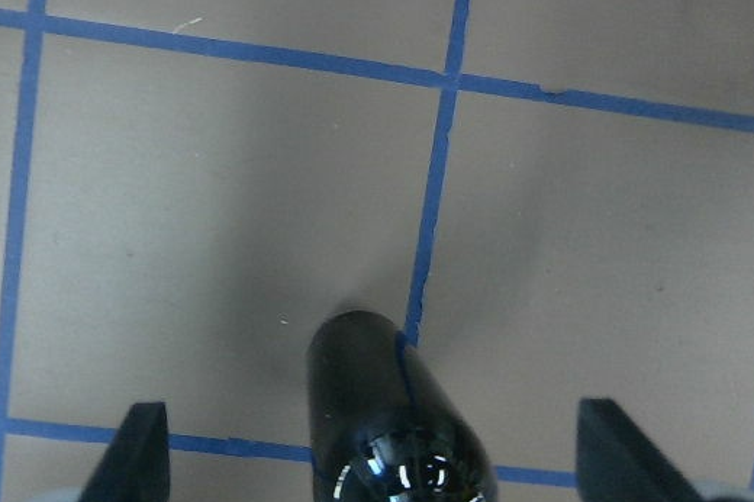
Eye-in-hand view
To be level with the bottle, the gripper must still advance 6.8 cm.
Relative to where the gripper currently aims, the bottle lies 1.5 cm right and 4.8 cm down.
